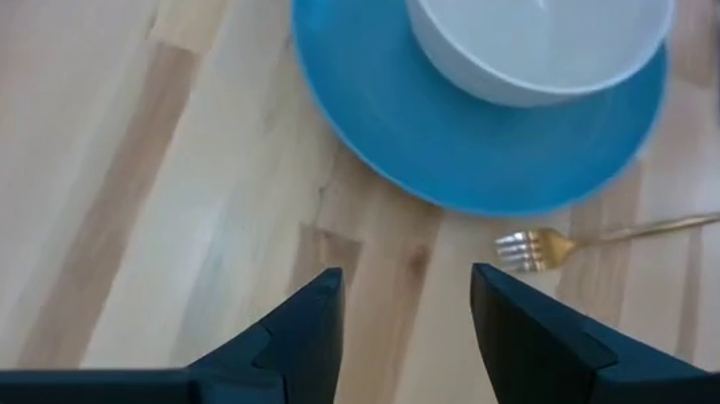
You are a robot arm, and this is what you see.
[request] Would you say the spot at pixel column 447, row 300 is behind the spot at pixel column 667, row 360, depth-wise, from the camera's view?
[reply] yes
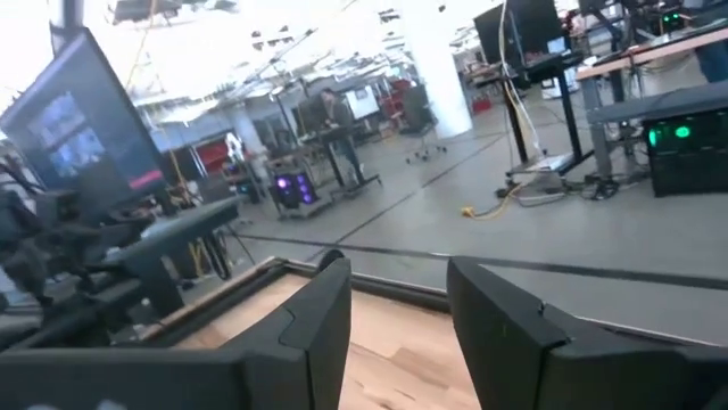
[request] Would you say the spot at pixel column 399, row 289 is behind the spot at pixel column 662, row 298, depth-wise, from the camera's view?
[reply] no
